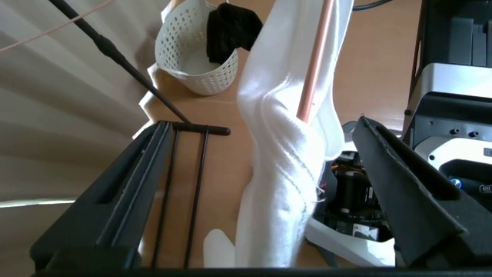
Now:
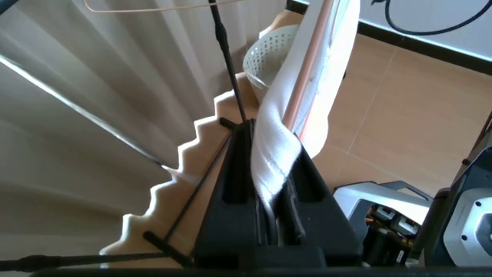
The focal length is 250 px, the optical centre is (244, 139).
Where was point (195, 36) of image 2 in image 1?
[84, 49]
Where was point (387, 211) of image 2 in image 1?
[348, 153]
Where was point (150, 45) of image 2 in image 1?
[27, 85]
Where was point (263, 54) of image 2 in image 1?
[174, 38]
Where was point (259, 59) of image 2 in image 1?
[173, 45]
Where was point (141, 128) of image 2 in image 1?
[68, 178]
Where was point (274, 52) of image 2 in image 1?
[185, 32]
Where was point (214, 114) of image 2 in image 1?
[149, 119]
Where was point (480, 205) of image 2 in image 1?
[434, 158]
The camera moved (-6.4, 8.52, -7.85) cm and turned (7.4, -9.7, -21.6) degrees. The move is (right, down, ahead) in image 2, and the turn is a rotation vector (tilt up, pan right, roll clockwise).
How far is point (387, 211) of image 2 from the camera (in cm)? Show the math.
Same point in image 1: (348, 153)
Lens distortion: small
Without the rotation = (348, 153) rotated by (-7.4, 9.7, 21.6) degrees = (384, 238)
Shift in y = 238 - 211 = 27 px
Pixels from centre = 238 - 139 = 99 px
Depth = (focal length * move down - pixels from centre * move ahead) / shift = (250 * 8.52 - 99 * (-7.85)) / 27 = (2130 - (-777.15)) / 27 = 2907.15 / 27 = 107.7 cm
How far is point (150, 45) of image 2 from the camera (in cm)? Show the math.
Same point in image 1: (27, 85)
Lens distortion: small
Without the rotation = (27, 85) rotated by (-7.4, 9.7, 21.6) degrees = (120, 64)
Shift in x = 120 - 150 = -30 px
Pixels from centre = 120 - 244 = -124 px
Depth = (focal length * move right - pixels from centre * move ahead) / shift = (250 * (-6.4) - (-124) * (-7.85)) / (-30) = (-1600 - 973.4) / (-30) = -2573.4 / (-30) = 85.8 cm
